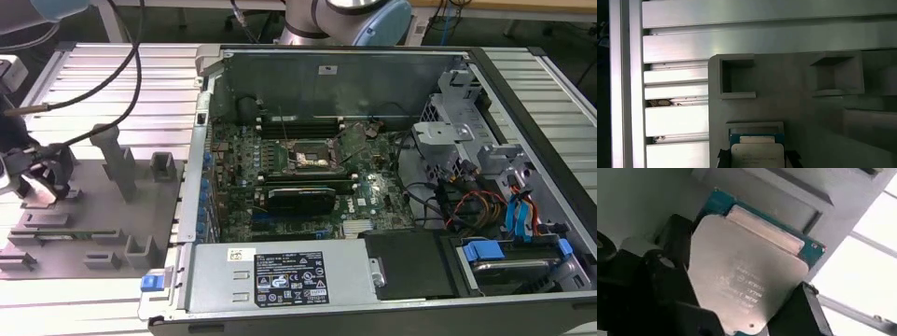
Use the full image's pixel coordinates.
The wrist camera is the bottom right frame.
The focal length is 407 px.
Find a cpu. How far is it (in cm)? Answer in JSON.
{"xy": [747, 275], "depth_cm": 14.2}
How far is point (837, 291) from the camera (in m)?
0.206
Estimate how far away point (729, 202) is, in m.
0.131
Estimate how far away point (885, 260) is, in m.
0.195
